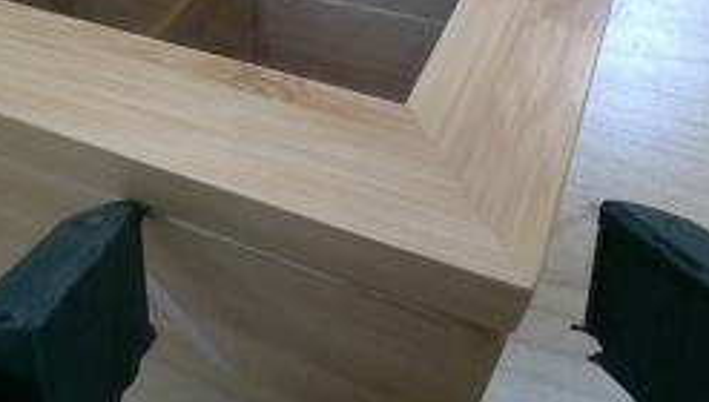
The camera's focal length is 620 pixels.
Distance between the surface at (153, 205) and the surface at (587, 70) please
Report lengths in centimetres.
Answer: 6.1 centimetres.
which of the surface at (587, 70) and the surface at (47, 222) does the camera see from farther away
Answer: The surface at (47, 222).
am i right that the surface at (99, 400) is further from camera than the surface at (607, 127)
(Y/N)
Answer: N.
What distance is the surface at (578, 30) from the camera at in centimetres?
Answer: 9.0 centimetres.
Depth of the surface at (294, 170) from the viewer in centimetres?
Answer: 7.4 centimetres.
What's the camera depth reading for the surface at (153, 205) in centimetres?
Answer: 8.3 centimetres.
